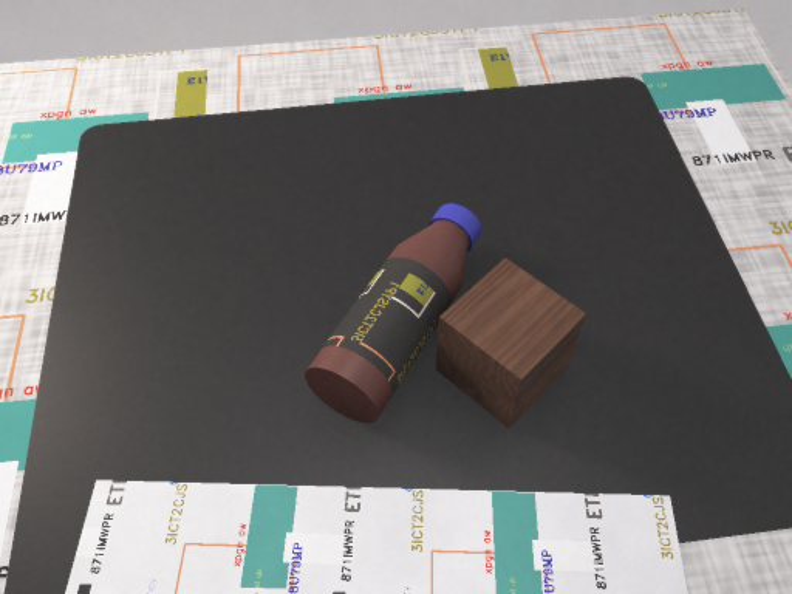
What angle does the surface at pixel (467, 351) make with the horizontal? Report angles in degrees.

90°.

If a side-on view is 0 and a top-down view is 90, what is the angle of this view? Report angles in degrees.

54°.

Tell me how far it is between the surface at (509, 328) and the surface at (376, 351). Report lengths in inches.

2.7 inches.

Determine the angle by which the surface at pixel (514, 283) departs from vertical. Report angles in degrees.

90°.

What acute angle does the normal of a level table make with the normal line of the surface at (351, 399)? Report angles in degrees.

90°.

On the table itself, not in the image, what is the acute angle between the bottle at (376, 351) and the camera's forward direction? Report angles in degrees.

30°.

